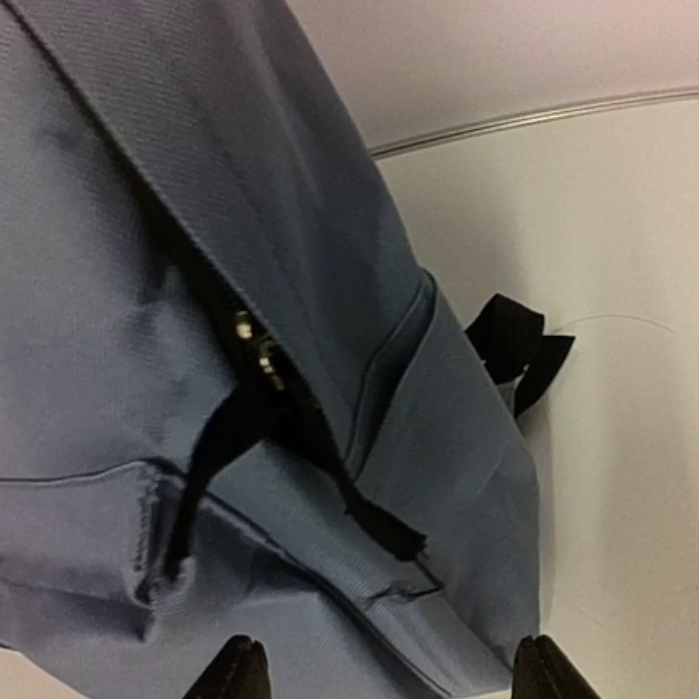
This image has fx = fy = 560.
| the black strap @ (522, 354) horizontal side vs hand | right |
| forward reach from fingertips to the black strap @ (522, 354) (centimetres) | 26 |
